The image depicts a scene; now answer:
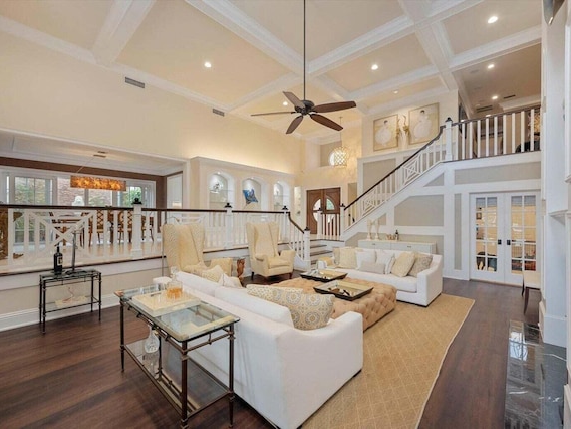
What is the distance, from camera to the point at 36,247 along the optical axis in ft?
11.7

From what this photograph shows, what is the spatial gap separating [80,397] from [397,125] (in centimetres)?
865

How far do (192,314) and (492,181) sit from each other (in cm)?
624

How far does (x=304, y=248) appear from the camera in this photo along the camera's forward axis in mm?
6833

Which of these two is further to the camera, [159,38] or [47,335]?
[159,38]

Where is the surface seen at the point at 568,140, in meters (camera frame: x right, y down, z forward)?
(1.88, -0.49, 1.76)

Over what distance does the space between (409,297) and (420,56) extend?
5.09m

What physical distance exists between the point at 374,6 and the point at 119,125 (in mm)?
5554

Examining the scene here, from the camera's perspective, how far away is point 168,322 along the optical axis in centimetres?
189

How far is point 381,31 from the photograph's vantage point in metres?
4.93

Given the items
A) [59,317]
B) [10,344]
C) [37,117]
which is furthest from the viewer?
[37,117]

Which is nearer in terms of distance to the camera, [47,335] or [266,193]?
[47,335]

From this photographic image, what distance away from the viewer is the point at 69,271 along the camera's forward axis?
3635mm

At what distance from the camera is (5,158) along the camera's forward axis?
6.33 meters

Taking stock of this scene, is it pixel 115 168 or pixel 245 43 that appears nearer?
pixel 245 43

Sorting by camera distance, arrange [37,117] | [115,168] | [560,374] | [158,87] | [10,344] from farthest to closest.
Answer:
1. [115,168]
2. [158,87]
3. [37,117]
4. [10,344]
5. [560,374]

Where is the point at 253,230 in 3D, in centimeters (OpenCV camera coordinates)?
(-70, 35, 591)

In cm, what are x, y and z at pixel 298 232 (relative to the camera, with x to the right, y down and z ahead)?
(34, 47, 698)

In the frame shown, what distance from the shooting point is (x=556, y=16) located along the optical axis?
284 cm

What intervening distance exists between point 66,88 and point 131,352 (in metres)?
5.47

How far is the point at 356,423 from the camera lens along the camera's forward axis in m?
1.83

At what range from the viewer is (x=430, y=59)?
5726mm

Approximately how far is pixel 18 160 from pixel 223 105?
513cm
